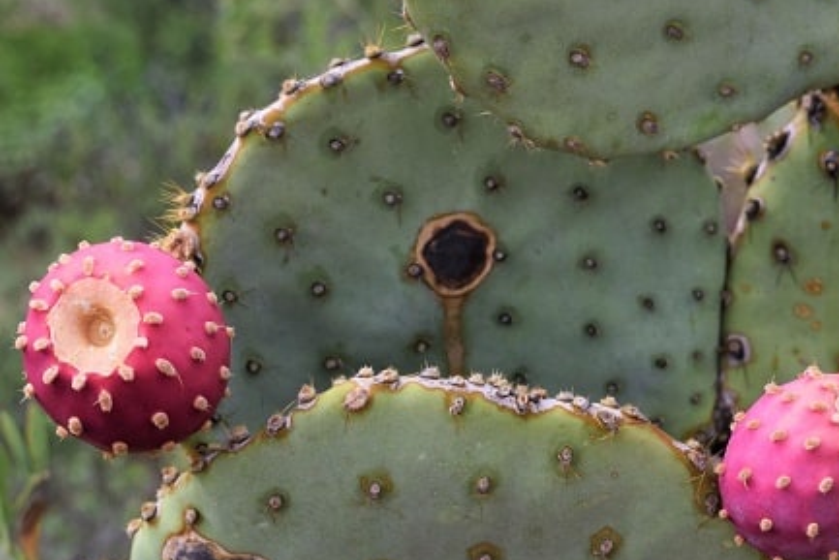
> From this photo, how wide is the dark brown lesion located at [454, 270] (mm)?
23 mm
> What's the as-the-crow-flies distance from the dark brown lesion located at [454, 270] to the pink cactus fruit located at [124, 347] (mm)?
132 mm
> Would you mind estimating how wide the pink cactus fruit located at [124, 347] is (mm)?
51 mm
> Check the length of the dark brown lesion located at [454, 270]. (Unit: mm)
44 mm
